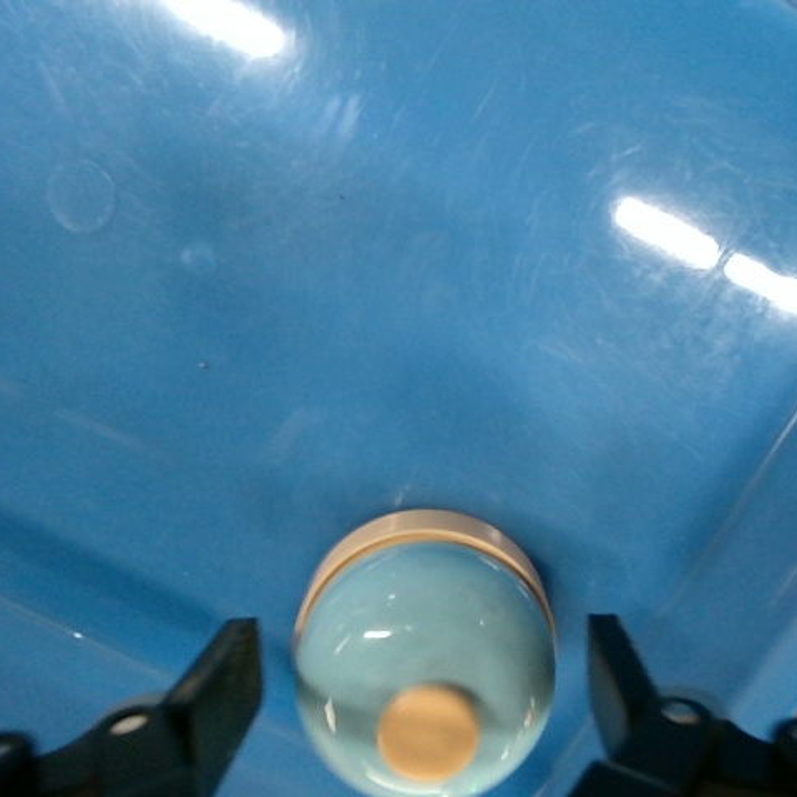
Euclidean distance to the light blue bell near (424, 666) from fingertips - 3.5 centimetres
